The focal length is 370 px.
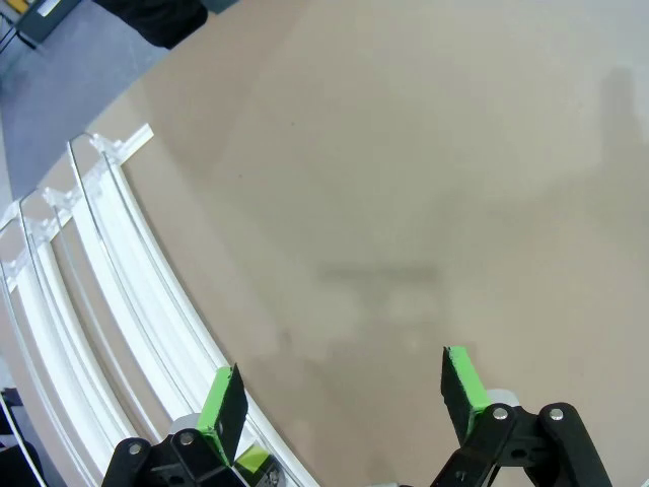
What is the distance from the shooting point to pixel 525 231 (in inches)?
9.15

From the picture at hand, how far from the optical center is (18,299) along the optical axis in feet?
0.952

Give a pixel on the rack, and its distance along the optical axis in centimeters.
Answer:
(112, 295), 26.5 centimeters

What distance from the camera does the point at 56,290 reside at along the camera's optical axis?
0.278m

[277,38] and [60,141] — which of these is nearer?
[277,38]

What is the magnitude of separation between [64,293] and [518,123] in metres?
0.411

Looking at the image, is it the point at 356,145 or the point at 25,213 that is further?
the point at 25,213

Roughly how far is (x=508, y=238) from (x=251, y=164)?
0.637 feet

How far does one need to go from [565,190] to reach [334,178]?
0.174 meters

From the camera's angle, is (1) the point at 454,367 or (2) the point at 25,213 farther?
(2) the point at 25,213

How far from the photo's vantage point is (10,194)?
1.415 metres

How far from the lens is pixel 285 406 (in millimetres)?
241

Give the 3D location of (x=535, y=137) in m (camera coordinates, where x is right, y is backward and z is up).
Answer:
(0.160, -0.240, 0.085)

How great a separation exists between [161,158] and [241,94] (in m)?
0.086

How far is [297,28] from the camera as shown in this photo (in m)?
0.284

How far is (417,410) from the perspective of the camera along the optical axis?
0.228 meters

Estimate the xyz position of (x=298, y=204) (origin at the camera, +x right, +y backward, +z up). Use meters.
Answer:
(-0.019, -0.260, 0.032)

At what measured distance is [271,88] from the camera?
277mm
